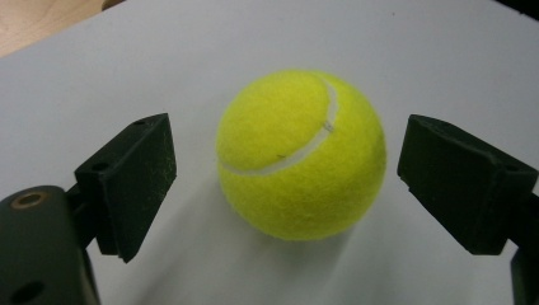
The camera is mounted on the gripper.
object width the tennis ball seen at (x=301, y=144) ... 0.059 meters
